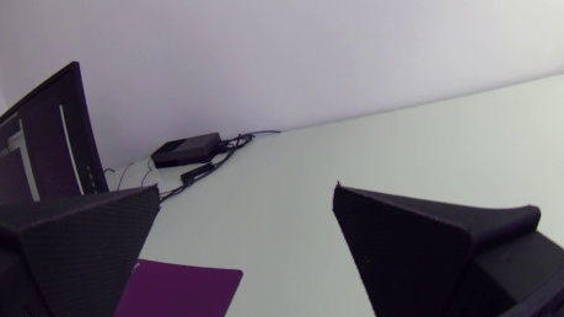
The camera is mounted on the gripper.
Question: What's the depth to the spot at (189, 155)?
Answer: 0.862 m.

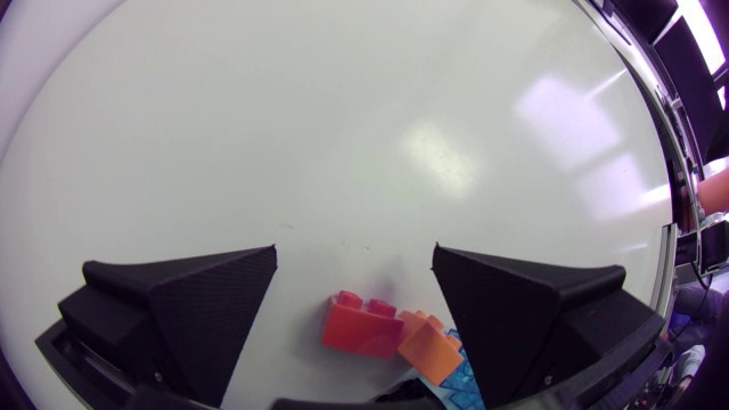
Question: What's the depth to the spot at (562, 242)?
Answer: 0.152 m.

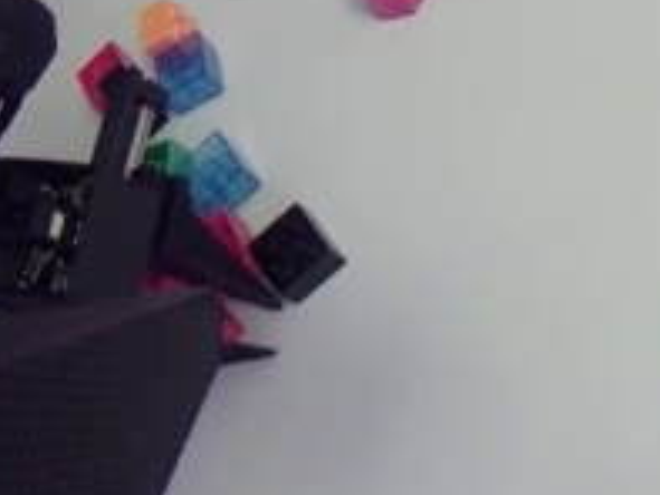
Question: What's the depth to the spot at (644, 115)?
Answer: 0.309 m.

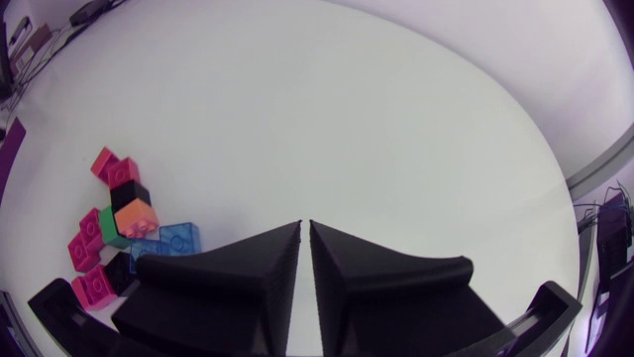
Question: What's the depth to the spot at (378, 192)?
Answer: 0.216 m.

